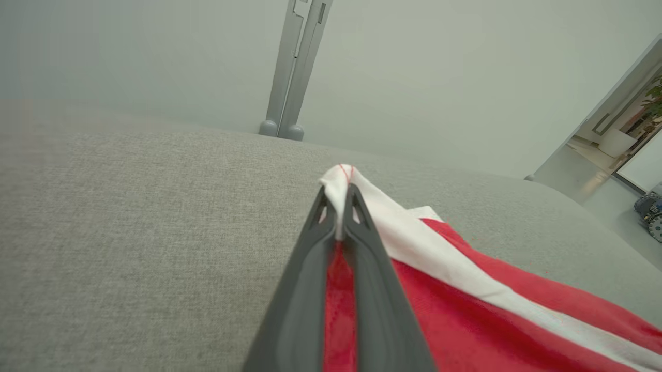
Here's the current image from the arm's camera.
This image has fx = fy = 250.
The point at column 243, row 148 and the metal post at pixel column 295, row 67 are 0.338 metres apart.
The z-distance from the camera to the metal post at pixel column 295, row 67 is 0.526 metres.
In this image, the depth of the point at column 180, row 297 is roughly 0.127 metres.
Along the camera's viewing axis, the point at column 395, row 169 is 0.328 metres out.
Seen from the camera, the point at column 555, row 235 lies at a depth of 0.327 metres.
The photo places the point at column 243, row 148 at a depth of 0.255 metres.
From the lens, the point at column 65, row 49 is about 0.414 metres away.
